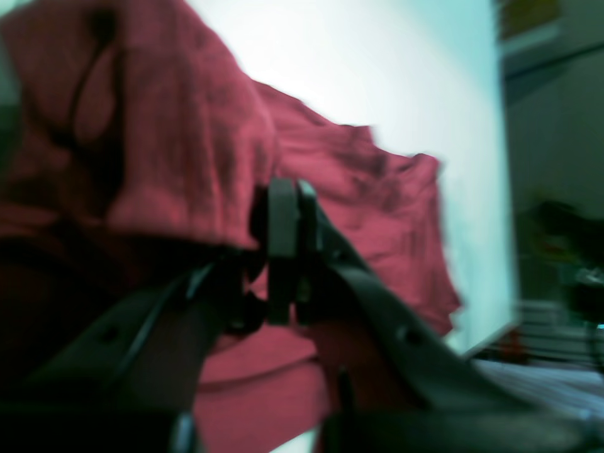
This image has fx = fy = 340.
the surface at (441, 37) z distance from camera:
546 millimetres.
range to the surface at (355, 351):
72 millimetres.
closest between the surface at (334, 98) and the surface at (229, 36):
The surface at (229, 36).
